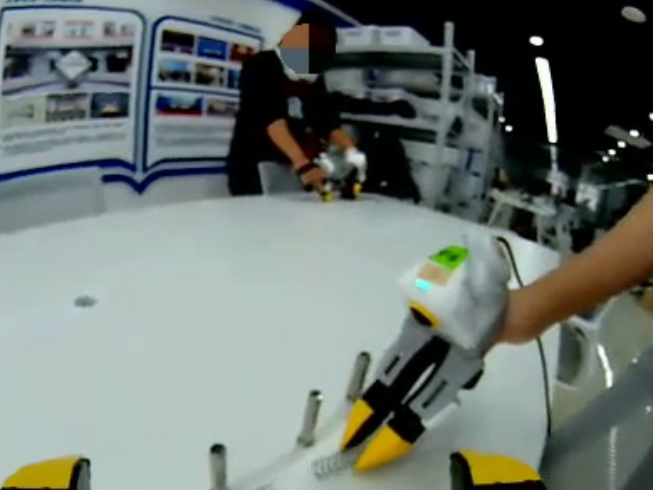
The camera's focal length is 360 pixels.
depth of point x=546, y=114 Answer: 388.8 cm
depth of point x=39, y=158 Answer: 150.5 cm
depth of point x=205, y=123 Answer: 239.4 cm
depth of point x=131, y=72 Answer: 182.9 cm
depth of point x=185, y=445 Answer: 24.9 cm
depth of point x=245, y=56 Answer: 249.4 cm
